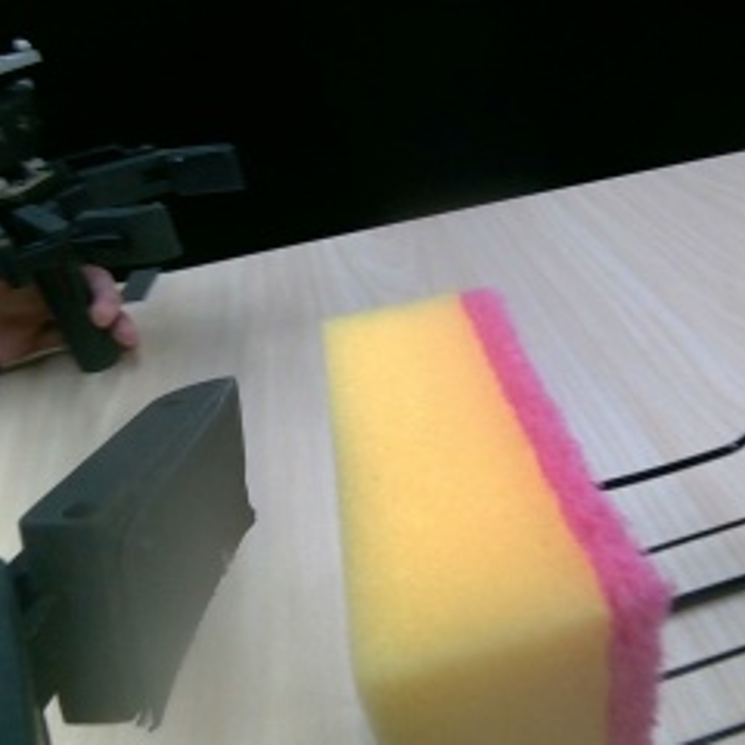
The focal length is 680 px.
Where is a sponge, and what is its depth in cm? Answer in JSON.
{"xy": [507, 597], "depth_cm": 6.6}
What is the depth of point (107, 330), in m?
0.374
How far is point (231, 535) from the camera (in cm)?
9.4
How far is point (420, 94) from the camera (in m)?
0.925
